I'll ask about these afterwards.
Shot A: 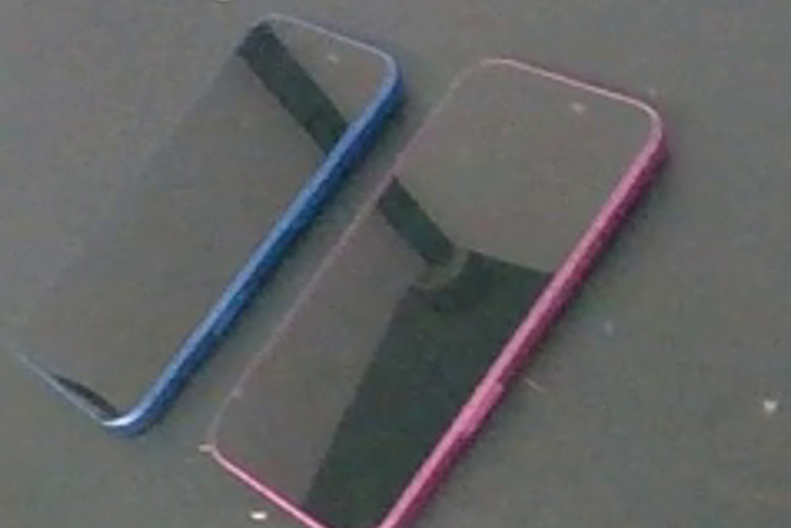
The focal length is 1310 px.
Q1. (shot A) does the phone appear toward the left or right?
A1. Right

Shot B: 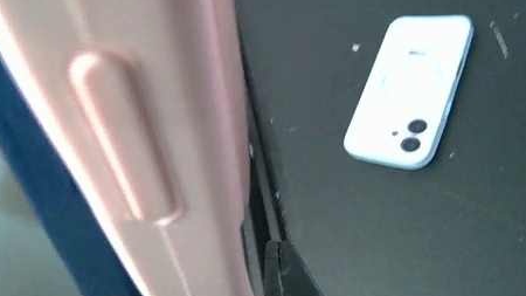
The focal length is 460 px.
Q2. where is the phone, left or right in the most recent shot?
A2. Right

